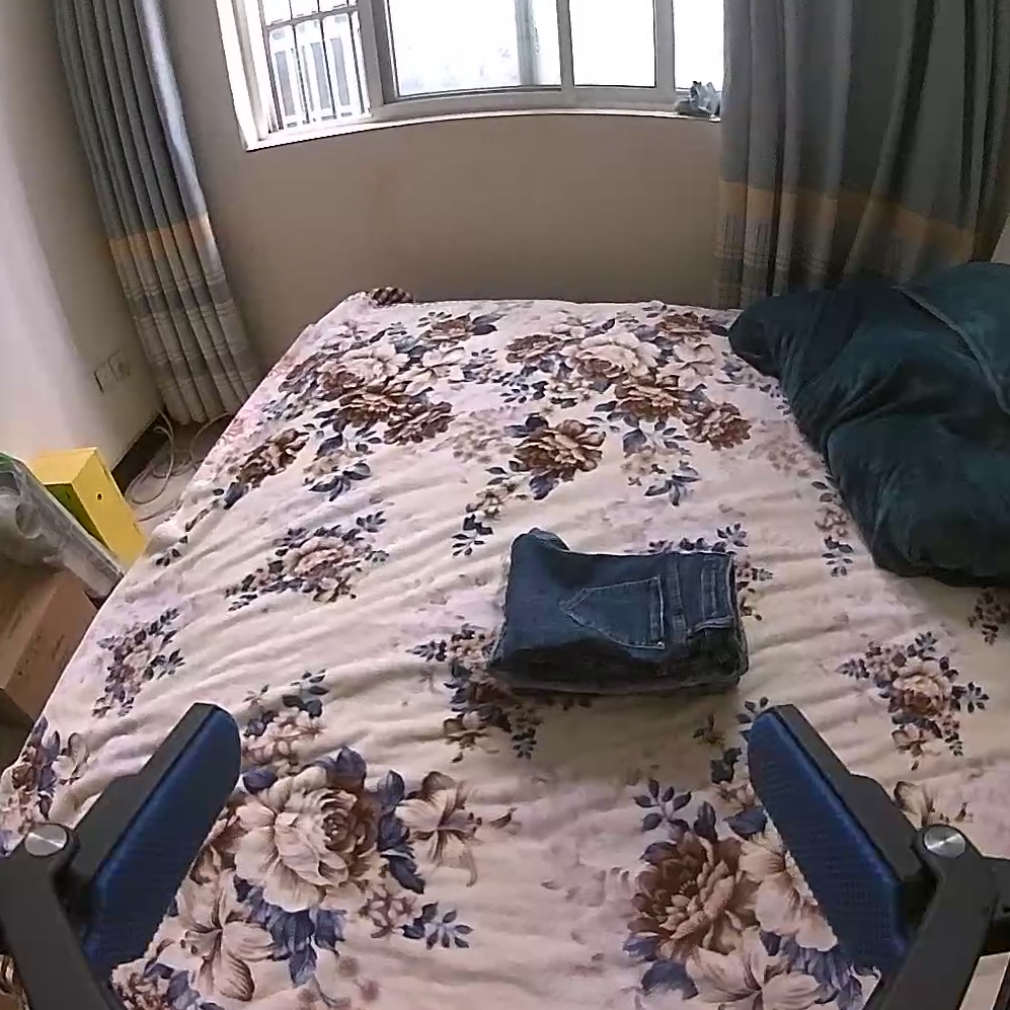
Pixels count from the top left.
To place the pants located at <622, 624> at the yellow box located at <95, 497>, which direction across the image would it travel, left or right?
left
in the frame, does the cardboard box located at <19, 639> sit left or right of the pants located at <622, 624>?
left
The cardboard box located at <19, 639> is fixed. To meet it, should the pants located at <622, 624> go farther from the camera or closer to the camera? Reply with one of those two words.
farther
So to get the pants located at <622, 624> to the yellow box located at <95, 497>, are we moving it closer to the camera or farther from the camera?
farther
